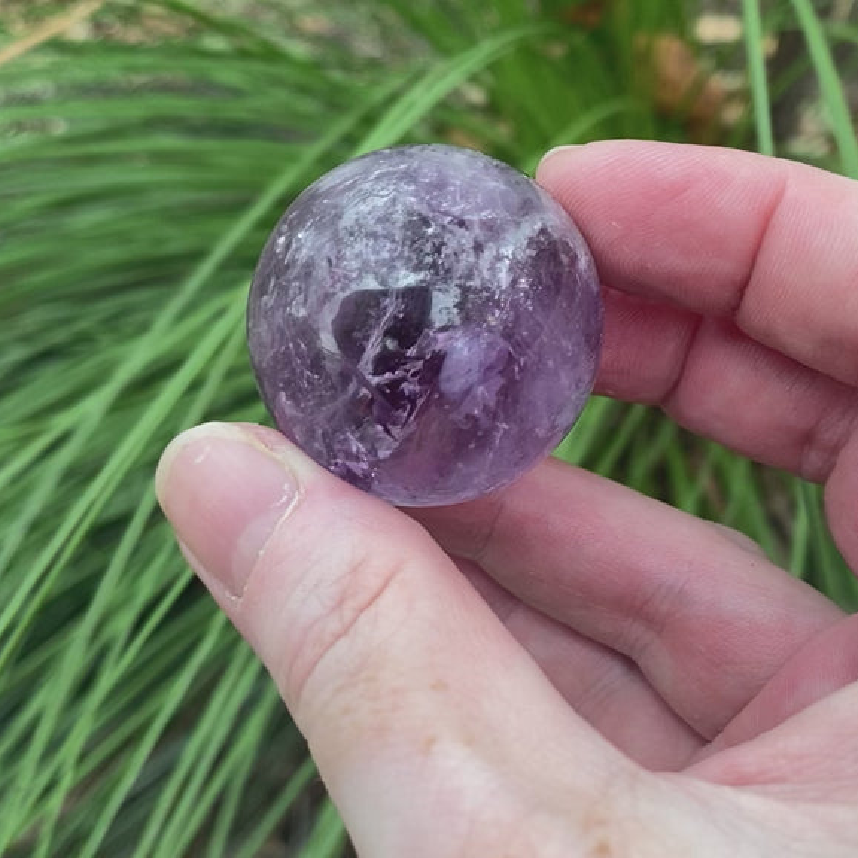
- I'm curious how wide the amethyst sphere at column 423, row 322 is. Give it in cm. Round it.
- 4 cm
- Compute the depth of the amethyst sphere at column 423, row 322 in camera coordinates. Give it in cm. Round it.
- 18 cm
